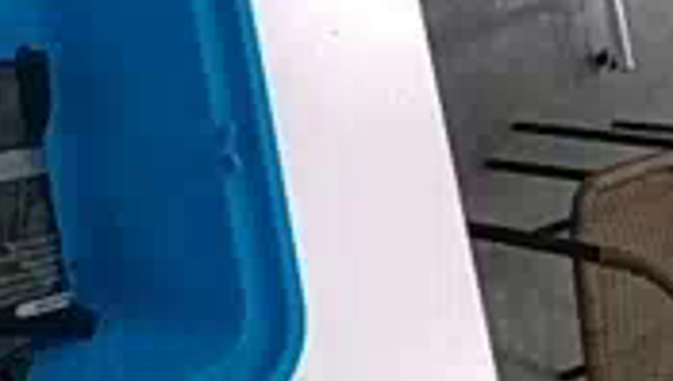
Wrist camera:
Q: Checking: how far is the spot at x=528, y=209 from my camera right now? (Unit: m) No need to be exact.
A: 1.9m
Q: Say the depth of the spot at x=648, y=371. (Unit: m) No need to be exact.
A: 1.3m
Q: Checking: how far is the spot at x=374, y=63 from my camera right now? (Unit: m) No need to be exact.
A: 0.4m
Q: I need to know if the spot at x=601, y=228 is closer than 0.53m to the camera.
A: No
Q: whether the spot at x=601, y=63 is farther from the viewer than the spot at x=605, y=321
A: Yes
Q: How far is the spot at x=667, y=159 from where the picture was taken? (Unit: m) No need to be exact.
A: 1.3m
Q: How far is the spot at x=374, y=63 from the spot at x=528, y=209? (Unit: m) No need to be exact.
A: 1.5m
